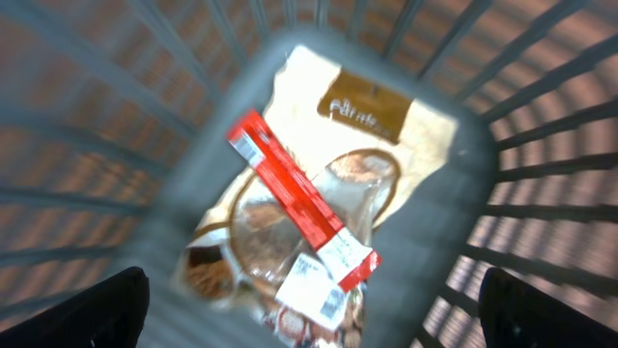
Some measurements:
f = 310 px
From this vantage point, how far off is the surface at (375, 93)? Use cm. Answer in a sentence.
It's 28.0 cm away.
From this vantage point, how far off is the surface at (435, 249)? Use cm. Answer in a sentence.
It's 26.0 cm away.
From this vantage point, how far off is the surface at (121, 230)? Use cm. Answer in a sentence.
It's 23.0 cm away.
